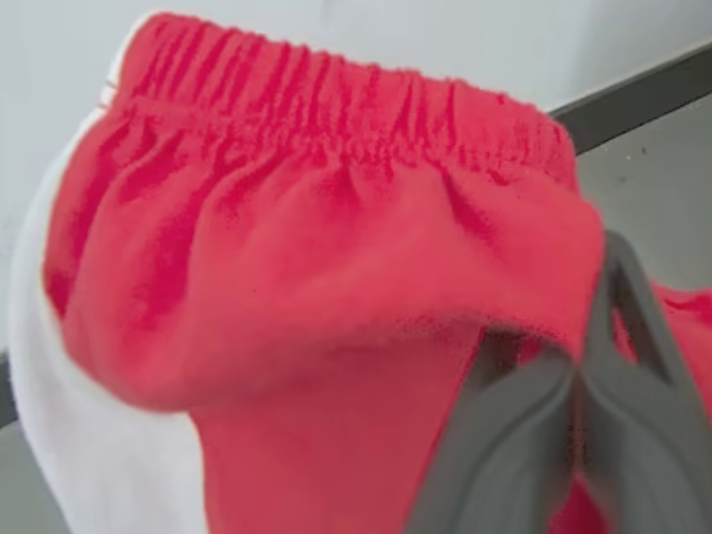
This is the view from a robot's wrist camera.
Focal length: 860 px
Work out how far the point at [6, 477] is from the camera's viewpoint. Use a full sentence.
From where the picture was taken, the point at [6, 477] is about 47.6 cm away.

Work out how far the point at [18, 470] is from the camera's viewpoint. Use a full sentence.
From where the picture was taken, the point at [18, 470] is about 47.6 cm away.

Work out how far the point at [553, 77] is from the camera's viewpoint. Use a full sentence.
From where the picture was taken, the point at [553, 77] is about 53.5 cm away.

Work out how far the point at [602, 37] is from the camera's viewpoint. Use a full sentence.
From where the picture was taken, the point at [602, 37] is about 52.4 cm away.

Work out how far the point at [23, 163] is from the camera's viewpoint. Use a full sentence.
From where the picture was taken, the point at [23, 163] is about 42.0 cm away.

Work out how far the point at [448, 21] is from the camera's viewpoint. Use a full sentence.
From where the picture was taken, the point at [448, 21] is about 46.5 cm away.

How far would I have to move to get from the point at [602, 37] to the point at [6, 477] in a straight line? Use a full sentence.
The distance separating the point at [602, 37] and the point at [6, 477] is roughly 40.6 cm.

